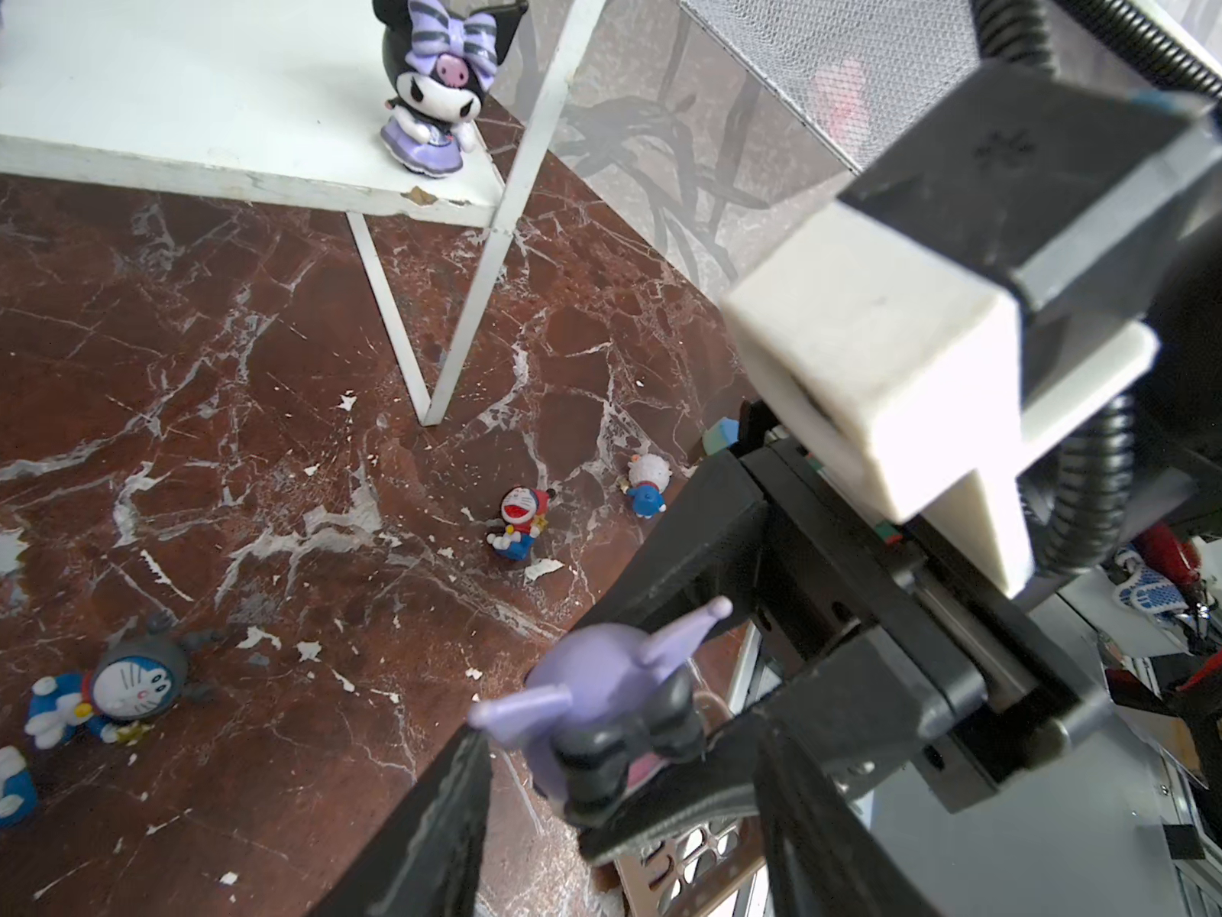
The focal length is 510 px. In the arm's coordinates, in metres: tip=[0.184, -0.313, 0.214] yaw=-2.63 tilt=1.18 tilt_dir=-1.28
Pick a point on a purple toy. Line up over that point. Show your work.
Purple toy: at (592, 682)
Where the gripper would land: (617, 754)
Error right in the image: about -0.003 m
Error up in the image: about 0.012 m
Image right, in the arm's axes = (cos(yaw), sin(yaw)) = (cos(-2.63), sin(-2.63)) = (-0.872, -0.490)
Image up, in the arm's axes = (-sin(yaw), cos(yaw)) = (0.490, -0.872)
Move = error right * image right + error up * image up = -0.003 * (-0.872, -0.490) + 0.012 * (0.490, -0.872) = (0.008, -0.009) m
New position = tip + move = (0.184, -0.313) + (0.008, -0.009) = (0.192, -0.322) m
Distance to move = sqrt(0.008^2 + (-0.009)^2) = 0.012 m
Lined up before the move (within 0.02 m)? 0.012 < 0.02, so yes
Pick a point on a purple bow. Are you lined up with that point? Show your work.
Purple bow: at (465, 40)
Where the gripper would land: (617, 754)
Error right in the image: about -0.069 m
Error up in the image: about 0.196 m
Image right, in the arm's axes = (cos(yaw), sin(yaw)) = (cos(-2.63), sin(-2.63)) = (-0.872, -0.490)
Image up, in the arm's axes = (-sin(yaw), cos(yaw)) = (0.490, -0.872)
Move = error right * image right + error up * image up = -0.069 * (-0.872, -0.490) + 0.196 * (0.490, -0.872) = (0.156, -0.137) m
New position = tip + move = (0.184, -0.313) + (0.156, -0.137) = (0.340, -0.450) m
Distance to move = sqrt(0.156^2 + (-0.137)^2) = 0.208 m
Lined up (within 0.02 m)? 0.208 >= 0.02, so no
